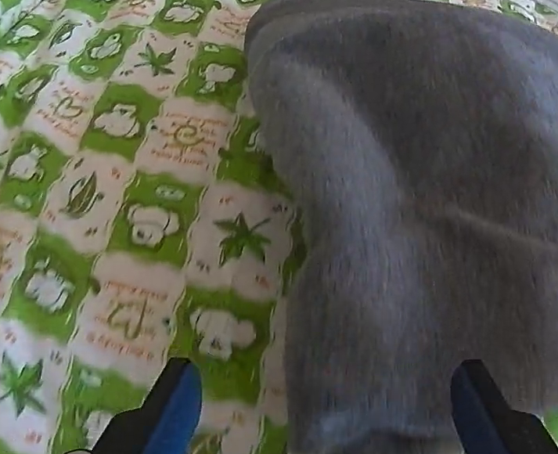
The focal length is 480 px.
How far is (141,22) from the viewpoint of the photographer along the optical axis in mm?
265

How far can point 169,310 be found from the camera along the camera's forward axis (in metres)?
0.18

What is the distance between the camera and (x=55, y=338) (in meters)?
0.17

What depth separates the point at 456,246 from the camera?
0.485 feet

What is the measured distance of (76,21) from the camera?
0.27 meters

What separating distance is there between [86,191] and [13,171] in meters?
0.04

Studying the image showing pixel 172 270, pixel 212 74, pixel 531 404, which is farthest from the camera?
pixel 212 74

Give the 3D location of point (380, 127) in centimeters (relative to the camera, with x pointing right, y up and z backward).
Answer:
(3.7, 3.7, -17.2)

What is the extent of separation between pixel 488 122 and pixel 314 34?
80mm

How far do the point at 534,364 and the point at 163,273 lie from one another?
0.14m

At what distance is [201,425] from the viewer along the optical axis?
161 millimetres

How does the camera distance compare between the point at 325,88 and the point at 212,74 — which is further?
the point at 212,74

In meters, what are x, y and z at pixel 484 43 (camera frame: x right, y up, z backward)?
(0.082, 0.076, -0.174)

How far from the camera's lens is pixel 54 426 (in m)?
0.15

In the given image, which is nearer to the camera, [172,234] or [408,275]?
[408,275]

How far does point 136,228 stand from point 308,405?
0.374 feet

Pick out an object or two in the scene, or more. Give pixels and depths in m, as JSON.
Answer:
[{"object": "grey fleece pants", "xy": [487, 198], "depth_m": 0.158}, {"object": "green-and-white patterned bedspread", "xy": [18, 261], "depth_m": 0.189}]

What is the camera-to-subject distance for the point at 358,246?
142 millimetres
